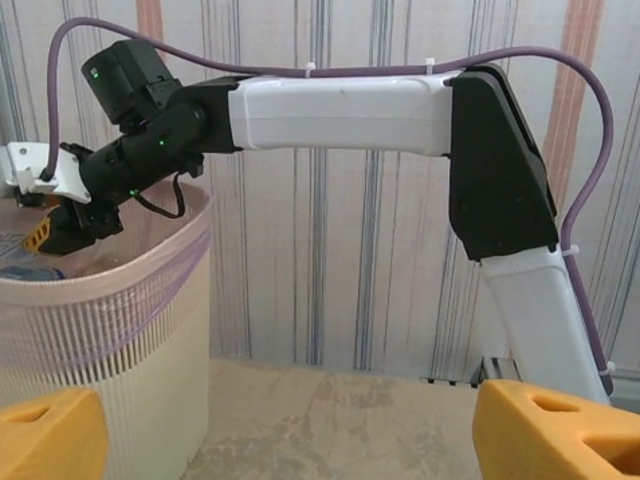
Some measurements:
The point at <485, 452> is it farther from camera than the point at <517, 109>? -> No.
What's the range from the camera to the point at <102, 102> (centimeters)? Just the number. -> 46.6
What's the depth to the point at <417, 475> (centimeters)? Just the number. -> 60.0
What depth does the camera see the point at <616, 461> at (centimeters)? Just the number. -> 7.6
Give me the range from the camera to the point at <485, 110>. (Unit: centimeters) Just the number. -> 33.7
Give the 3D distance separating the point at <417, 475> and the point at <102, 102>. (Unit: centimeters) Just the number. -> 51.4
